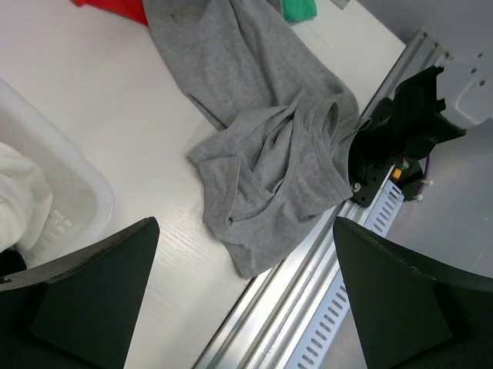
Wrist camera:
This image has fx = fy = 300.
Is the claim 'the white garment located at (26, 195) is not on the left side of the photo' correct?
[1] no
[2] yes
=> 1
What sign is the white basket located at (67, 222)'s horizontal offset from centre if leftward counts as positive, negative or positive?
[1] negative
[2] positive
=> 2
